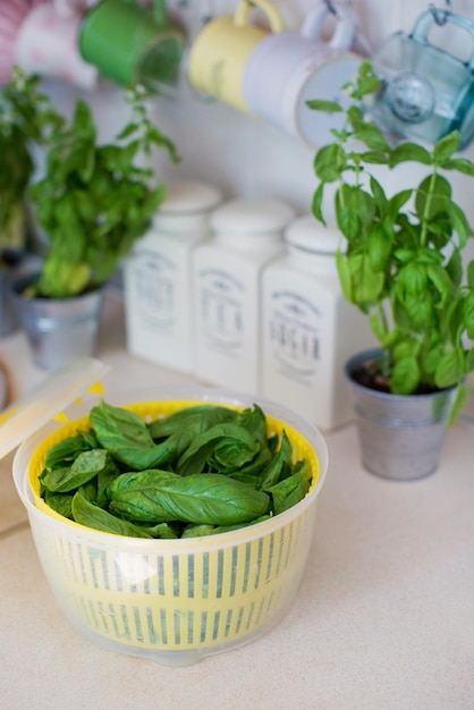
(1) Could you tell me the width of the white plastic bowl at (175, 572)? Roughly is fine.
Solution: My estimate is 20 cm.
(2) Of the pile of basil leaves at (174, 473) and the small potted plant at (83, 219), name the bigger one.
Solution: The small potted plant, at its longest.
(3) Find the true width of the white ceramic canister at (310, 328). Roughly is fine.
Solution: 10 cm, roughly.
